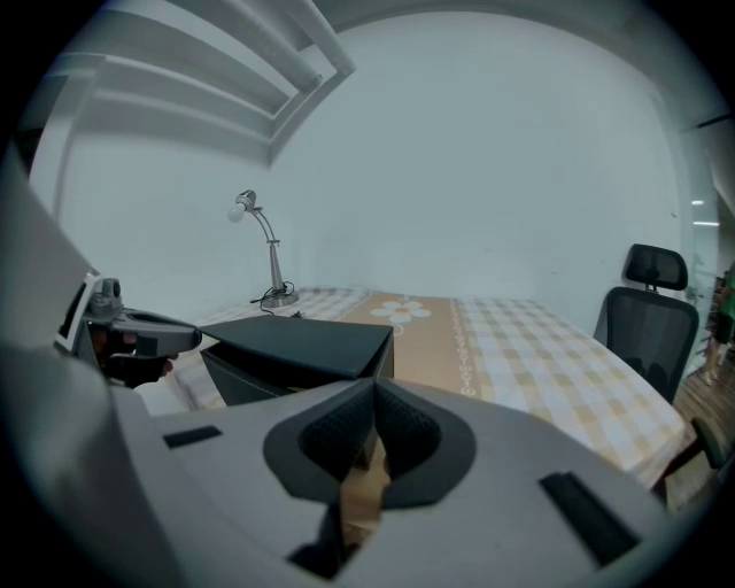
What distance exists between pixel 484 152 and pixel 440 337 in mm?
657

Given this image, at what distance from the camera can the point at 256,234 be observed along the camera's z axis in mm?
753

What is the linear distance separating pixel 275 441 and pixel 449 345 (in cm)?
33.3

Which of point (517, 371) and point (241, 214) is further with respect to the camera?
point (241, 214)

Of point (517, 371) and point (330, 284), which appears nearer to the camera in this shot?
point (517, 371)

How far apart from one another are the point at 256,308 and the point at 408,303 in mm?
566

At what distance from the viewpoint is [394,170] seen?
1.880 feet

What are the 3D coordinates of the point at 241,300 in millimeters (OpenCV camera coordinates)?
(-614, 35, 693)

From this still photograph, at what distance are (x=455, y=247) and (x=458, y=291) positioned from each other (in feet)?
0.531

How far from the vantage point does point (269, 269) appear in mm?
836

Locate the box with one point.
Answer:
[302,343]

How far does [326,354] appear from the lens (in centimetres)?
12.3

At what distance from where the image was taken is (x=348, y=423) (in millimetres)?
74

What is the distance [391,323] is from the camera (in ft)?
1.418

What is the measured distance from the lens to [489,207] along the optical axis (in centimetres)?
50.0

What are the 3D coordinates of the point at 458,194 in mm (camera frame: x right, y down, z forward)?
(302, -347, 525)

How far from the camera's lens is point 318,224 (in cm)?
73.1
